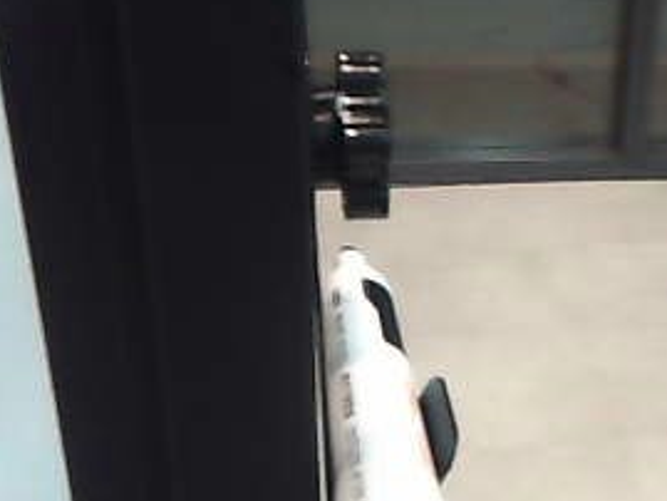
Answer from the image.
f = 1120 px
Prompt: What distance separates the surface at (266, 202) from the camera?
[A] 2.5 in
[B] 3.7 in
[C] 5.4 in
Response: C

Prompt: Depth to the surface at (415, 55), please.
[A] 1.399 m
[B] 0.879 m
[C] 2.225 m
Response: C

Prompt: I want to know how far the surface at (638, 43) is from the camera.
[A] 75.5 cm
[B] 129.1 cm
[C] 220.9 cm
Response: C

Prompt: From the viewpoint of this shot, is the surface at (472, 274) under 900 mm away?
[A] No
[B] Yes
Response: A

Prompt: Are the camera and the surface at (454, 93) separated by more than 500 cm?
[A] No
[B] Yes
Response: A

